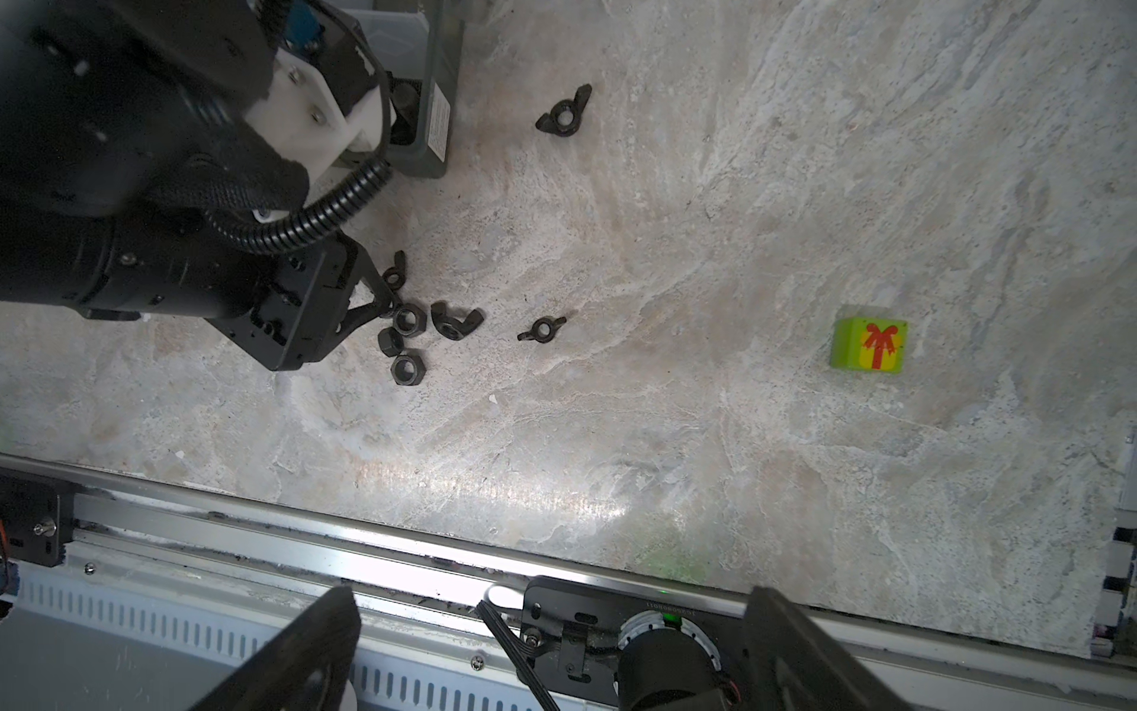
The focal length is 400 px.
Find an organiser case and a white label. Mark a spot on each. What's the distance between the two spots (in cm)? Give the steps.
Organiser case: pixel (447, 42), depth ≈ 25.4 cm
White label: pixel (440, 120), depth ≈ 26.3 cm
Gap across the image ≈ 4.2 cm
Depth gap = 26.3 − 25.4 = 0.9 cm
Distance = √(gap across the image² + depth gap²) = √(4.2² + 0.9²) = 4.3 cm
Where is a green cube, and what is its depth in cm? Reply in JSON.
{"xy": [868, 338], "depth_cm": 23.4}
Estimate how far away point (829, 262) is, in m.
0.253
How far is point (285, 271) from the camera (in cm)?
19.4
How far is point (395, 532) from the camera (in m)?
0.310
